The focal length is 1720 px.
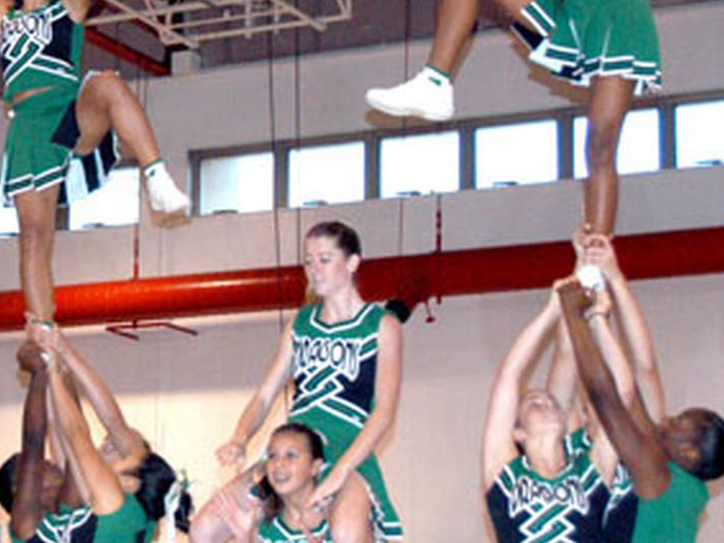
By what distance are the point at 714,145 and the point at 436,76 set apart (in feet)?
26.0

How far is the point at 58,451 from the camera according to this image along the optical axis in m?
7.03

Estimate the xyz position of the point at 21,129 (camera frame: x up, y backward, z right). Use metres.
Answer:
(0.55, -6.68, -1.33)

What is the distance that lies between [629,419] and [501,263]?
7417mm

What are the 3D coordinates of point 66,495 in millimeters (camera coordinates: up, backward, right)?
(-848, -6485, -1121)

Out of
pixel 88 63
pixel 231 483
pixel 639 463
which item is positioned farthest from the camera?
pixel 88 63

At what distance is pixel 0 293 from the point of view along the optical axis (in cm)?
1460

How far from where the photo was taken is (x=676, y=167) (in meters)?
13.2

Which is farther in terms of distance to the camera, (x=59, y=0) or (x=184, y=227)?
(x=184, y=227)

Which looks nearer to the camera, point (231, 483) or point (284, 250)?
point (231, 483)

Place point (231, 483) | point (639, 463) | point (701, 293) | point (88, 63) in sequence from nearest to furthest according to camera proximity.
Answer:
point (639, 463), point (231, 483), point (701, 293), point (88, 63)

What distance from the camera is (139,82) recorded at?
609 inches

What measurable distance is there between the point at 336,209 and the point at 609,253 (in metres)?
8.64

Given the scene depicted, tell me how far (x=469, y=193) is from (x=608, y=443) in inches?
321

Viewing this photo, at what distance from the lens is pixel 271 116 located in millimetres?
14770

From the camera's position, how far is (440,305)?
549 inches

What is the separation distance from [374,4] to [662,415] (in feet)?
30.3

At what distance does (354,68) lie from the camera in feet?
47.7

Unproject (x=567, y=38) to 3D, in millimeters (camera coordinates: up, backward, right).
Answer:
(799, -5908, 707)

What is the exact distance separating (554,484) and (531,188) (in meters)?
8.05

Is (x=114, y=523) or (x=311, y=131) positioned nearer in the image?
(x=114, y=523)

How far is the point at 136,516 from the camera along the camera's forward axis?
646 cm

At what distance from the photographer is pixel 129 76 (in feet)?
50.9
